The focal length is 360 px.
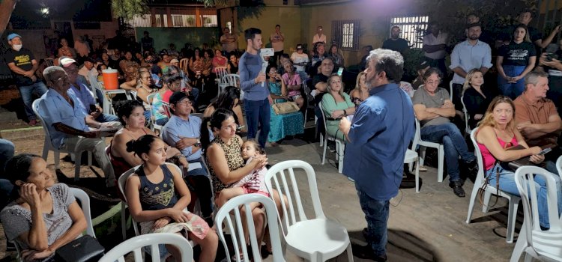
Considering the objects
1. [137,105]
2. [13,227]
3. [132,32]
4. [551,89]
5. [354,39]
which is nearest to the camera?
[13,227]

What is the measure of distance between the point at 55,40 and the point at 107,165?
511 inches

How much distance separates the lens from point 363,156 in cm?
271

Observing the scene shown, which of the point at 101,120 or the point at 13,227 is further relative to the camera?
the point at 101,120

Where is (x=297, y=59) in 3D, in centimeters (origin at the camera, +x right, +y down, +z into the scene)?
(47, -200, 992)

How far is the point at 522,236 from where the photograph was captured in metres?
2.58

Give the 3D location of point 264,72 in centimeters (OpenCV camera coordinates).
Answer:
(-22, -78, 471)

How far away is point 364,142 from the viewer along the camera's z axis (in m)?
2.55

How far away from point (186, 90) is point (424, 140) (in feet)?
13.7

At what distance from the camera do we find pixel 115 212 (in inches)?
135

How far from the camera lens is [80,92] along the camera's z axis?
16.4ft

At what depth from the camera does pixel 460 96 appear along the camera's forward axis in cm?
587

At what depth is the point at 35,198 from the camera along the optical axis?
2.12 m

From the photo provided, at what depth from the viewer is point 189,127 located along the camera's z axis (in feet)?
12.5

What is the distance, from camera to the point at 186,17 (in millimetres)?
17688

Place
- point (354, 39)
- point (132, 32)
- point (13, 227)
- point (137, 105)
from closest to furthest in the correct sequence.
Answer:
point (13, 227), point (137, 105), point (354, 39), point (132, 32)

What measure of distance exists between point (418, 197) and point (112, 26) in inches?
644

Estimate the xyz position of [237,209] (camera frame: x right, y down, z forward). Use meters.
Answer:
(-0.28, 0.50, 2.26)

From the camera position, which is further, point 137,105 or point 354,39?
point 354,39

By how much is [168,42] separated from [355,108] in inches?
488

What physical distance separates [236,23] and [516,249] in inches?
551

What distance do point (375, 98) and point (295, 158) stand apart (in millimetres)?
3105

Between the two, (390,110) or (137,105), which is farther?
(137,105)
